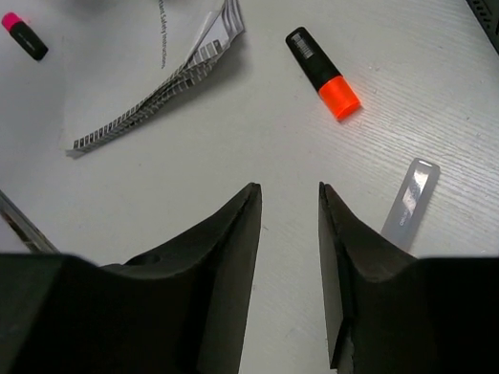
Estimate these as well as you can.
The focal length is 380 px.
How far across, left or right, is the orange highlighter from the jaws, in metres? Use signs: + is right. 0.017
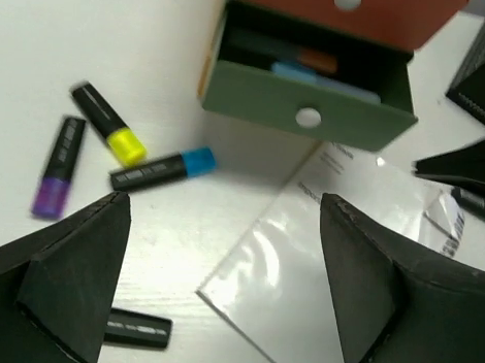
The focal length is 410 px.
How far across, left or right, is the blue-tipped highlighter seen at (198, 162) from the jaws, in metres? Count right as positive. -0.036
